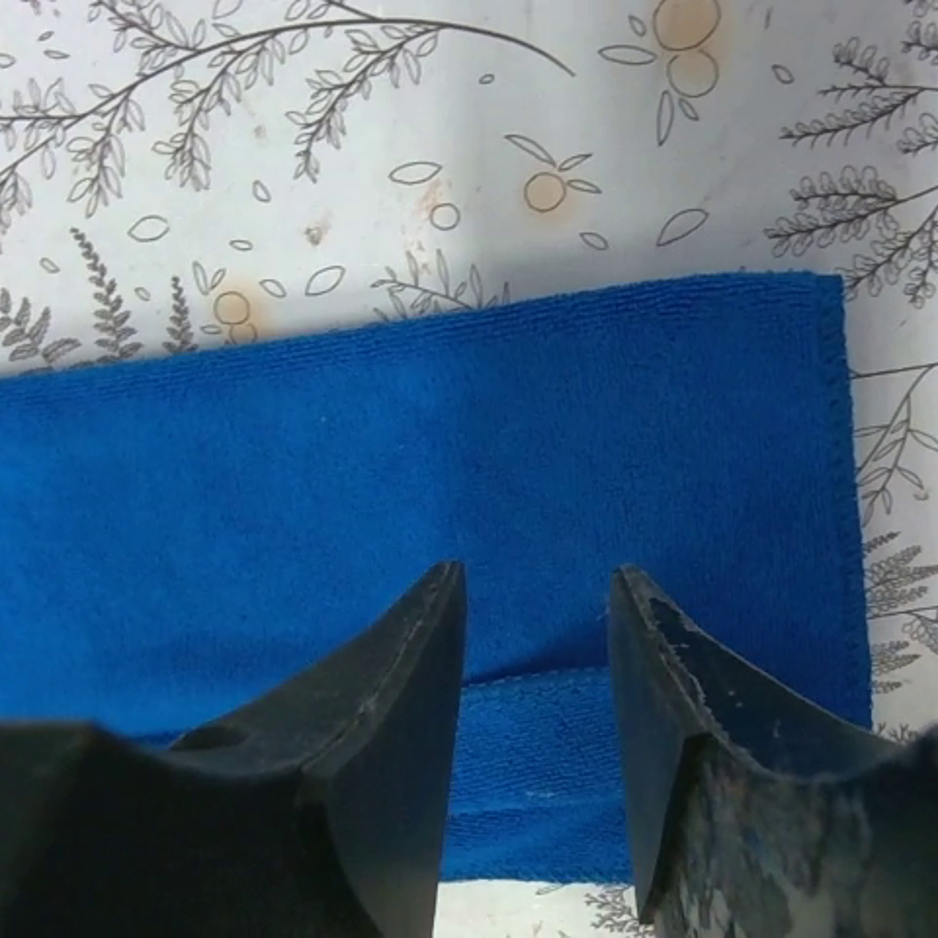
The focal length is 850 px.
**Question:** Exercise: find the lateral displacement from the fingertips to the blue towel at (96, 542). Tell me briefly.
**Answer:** Should be 0.112m left.

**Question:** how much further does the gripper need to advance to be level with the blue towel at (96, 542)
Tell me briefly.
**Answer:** Still 0.042m.

